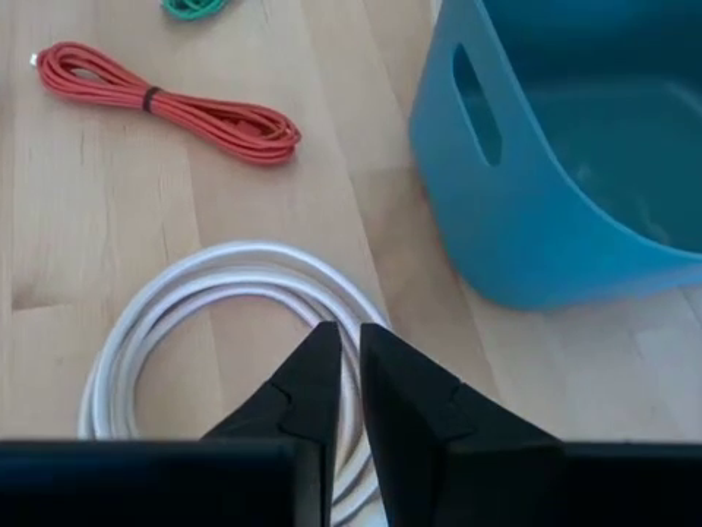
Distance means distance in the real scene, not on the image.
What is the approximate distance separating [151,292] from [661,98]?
369 mm

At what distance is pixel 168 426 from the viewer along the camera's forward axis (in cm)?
21.1

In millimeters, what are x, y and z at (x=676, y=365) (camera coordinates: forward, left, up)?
(281, -181, -57)

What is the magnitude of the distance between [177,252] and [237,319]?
0.160 feet

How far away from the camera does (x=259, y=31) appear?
0.32m

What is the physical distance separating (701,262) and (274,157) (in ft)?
0.65

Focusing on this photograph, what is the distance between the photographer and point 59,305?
220 mm

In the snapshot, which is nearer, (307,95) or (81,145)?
(81,145)

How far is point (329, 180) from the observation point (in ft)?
0.92

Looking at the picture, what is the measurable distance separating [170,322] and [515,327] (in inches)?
7.20

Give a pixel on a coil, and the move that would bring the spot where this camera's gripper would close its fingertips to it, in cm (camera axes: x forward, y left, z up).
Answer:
(136, 352), offset (10.1, 10.0, -2.3)

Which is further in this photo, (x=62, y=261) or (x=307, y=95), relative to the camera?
(x=307, y=95)

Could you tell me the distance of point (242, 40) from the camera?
1.017 ft

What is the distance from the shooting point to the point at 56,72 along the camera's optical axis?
0.25 meters

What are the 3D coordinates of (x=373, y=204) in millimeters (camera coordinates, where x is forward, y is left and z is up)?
(281, -13, 35)

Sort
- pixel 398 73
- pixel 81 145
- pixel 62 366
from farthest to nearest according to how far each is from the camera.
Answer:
pixel 398 73, pixel 81 145, pixel 62 366

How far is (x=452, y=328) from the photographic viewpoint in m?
0.26

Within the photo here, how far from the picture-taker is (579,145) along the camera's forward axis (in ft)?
1.07
